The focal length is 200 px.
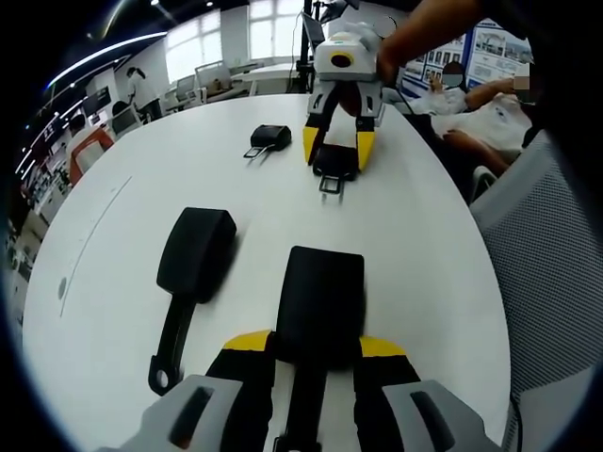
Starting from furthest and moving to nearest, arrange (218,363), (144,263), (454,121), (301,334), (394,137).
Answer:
(454,121), (394,137), (144,263), (301,334), (218,363)

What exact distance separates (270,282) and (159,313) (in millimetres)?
103

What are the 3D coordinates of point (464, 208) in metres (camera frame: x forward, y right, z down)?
(0.205, 0.204, -0.048)

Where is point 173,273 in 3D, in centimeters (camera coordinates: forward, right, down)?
(12.2, -10.1, 2.1)

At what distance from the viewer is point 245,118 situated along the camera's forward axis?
0.363 m

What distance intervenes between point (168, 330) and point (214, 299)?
0.155 ft

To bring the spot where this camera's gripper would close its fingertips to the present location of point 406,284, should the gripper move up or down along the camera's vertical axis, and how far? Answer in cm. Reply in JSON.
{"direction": "up", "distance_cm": 2.6}

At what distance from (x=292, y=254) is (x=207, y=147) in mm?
285

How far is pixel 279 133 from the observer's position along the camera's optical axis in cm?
24.6

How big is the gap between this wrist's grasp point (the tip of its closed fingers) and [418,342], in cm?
7.6

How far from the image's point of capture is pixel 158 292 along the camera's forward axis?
13.6 centimetres

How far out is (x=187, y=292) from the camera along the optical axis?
118mm

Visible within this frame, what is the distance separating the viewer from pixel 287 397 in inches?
3.88

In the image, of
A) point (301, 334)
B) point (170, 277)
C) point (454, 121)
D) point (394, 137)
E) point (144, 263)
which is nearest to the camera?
point (301, 334)

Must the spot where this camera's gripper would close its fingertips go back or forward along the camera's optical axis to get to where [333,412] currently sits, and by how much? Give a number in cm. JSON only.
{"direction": "back", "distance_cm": 2.2}

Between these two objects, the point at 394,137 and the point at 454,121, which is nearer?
the point at 394,137

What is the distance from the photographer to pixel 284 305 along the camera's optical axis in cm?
11.0

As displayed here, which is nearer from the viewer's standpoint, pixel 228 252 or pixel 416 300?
pixel 416 300

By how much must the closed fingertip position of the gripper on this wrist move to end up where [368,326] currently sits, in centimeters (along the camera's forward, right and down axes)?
(1.3, 3.7, -0.1)

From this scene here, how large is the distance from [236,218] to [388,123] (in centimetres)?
38.1

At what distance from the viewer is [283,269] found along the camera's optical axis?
154mm

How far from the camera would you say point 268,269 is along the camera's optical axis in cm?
15.3

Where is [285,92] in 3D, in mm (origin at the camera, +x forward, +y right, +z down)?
(1774, -285, -1721)

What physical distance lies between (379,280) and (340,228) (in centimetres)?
5.8

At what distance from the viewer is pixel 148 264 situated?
151 mm

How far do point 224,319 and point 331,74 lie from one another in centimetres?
29.7

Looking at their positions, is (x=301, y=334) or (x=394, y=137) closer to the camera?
(x=301, y=334)
